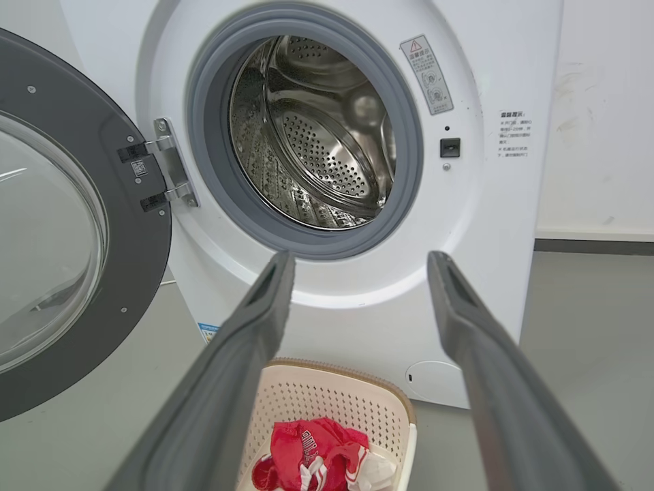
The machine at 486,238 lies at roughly 400 millimeters from the camera.
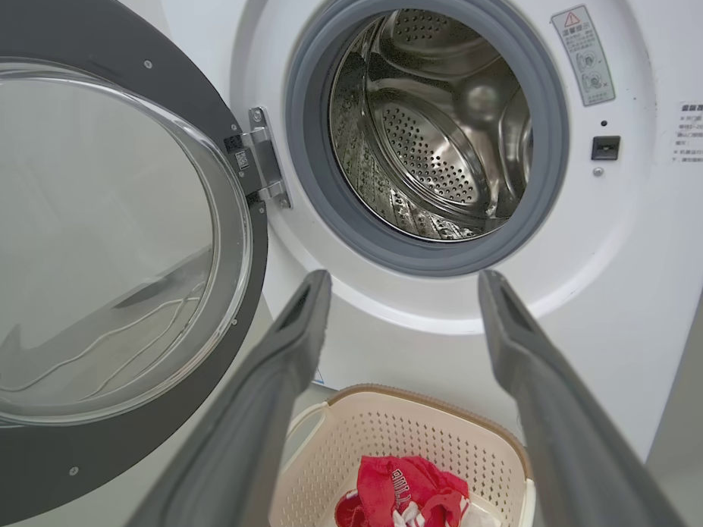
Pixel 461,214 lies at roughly 817 millimeters from the camera.
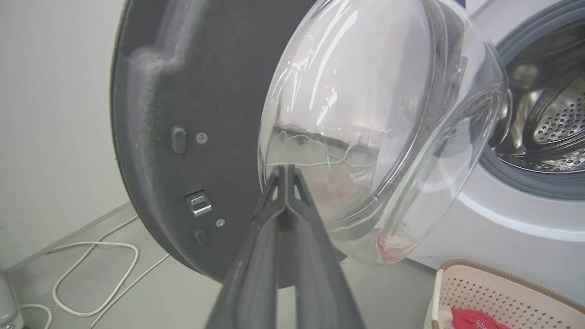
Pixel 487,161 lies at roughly 437 millimeters from the camera.
